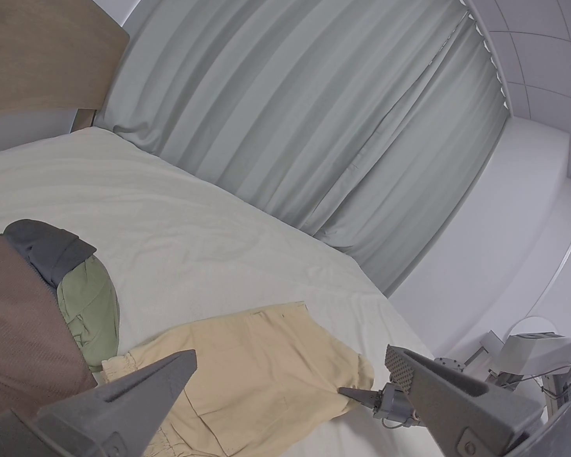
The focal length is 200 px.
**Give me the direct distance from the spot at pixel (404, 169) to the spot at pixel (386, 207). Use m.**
0.32 m

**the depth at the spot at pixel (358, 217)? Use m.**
1.47 m

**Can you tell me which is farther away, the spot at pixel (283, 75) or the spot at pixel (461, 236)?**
The spot at pixel (461, 236)

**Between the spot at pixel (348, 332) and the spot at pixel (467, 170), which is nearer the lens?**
The spot at pixel (348, 332)

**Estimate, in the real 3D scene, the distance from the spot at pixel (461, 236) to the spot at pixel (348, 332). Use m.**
1.91 m

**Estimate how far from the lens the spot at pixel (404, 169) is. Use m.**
1.38 m

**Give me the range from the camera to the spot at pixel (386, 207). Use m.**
1.49 m

